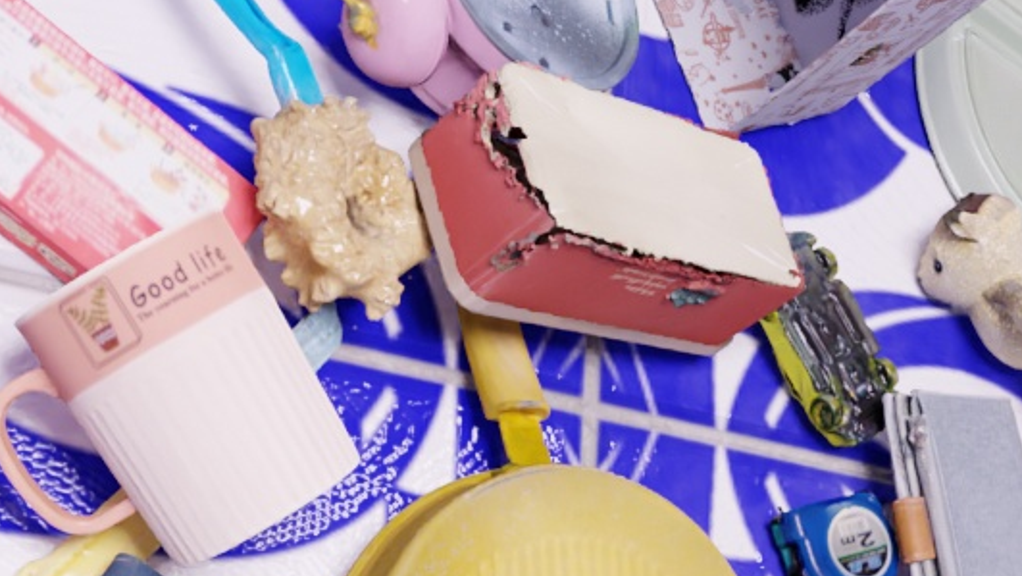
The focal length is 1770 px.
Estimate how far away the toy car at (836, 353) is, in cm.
82.6
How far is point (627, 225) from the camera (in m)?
0.700
